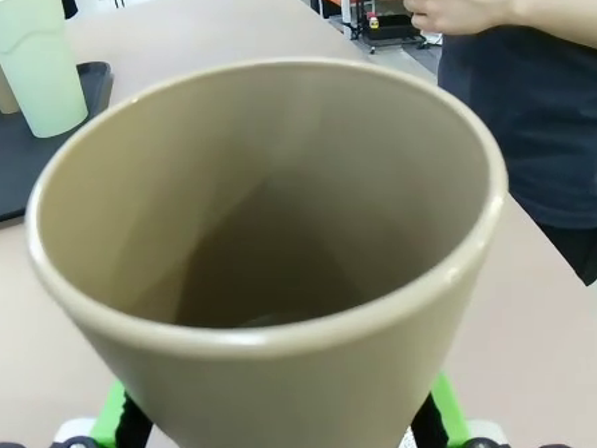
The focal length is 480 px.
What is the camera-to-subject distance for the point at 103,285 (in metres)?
0.097

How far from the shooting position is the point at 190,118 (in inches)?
4.35

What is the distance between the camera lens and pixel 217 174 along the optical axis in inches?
4.75

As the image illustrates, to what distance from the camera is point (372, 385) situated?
0.068 metres

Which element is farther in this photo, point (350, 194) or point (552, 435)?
point (552, 435)

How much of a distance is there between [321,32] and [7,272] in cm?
49.8

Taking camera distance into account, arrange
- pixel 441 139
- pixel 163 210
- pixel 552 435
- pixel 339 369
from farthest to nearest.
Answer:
1. pixel 552 435
2. pixel 163 210
3. pixel 441 139
4. pixel 339 369

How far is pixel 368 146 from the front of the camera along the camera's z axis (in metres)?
0.112

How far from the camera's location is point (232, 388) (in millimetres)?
62

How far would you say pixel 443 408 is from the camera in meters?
0.108

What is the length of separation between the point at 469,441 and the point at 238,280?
0.079 m

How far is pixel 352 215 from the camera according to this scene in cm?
12.5

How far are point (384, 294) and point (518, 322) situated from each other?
0.153 metres

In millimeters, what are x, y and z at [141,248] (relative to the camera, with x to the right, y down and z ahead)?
(-38, 6, 111)

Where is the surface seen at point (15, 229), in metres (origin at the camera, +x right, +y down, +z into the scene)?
(-0.227, 0.003, 0.340)

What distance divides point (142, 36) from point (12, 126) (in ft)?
0.957

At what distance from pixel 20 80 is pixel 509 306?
0.461 m

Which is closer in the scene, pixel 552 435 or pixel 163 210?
pixel 163 210

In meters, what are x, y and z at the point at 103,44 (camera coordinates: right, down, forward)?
(-0.312, -0.297, 0.700)

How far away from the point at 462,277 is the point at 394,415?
1.30 inches

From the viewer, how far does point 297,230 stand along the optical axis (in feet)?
0.441

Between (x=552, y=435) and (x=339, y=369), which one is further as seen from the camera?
(x=552, y=435)

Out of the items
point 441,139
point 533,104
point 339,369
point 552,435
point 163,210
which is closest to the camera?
point 339,369
